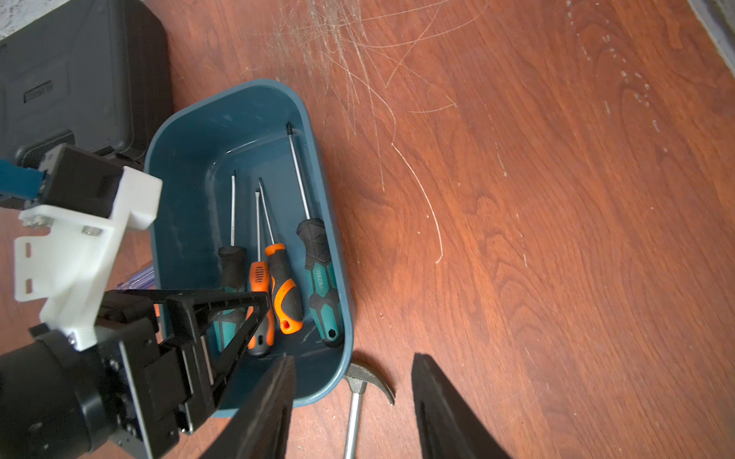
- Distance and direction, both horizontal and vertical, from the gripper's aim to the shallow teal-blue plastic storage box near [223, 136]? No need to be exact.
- 0.14 m to the left, 0.05 m up.
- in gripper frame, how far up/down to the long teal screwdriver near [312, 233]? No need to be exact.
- 0.02 m down.
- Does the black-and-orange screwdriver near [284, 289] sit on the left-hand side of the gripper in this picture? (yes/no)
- Yes.
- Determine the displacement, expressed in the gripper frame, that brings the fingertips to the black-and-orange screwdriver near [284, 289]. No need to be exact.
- 0.07 m to the left, 0.07 m down, 0.13 m forward.
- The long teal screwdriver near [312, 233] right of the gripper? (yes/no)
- No.
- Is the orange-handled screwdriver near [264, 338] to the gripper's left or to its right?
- Left.
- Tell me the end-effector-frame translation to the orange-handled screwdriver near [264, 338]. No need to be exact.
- 0.09 m to the left, 0.11 m down, 0.11 m forward.
